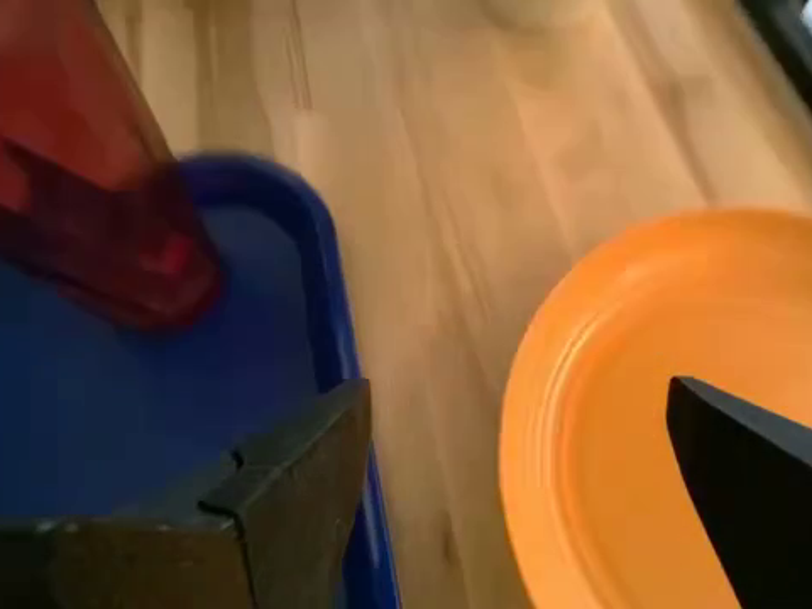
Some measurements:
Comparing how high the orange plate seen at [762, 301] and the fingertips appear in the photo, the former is higher.
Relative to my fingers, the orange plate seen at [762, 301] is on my right.
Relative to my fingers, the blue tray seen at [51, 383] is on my left.
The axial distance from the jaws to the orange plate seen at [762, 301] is 180 mm.
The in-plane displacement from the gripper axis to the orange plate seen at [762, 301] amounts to 144 mm to the right and 45 mm down.
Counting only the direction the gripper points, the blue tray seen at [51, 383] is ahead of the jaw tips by 130 mm.
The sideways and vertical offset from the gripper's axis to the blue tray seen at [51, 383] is 209 mm to the left and 68 mm down.
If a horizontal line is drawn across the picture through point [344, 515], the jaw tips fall above it.
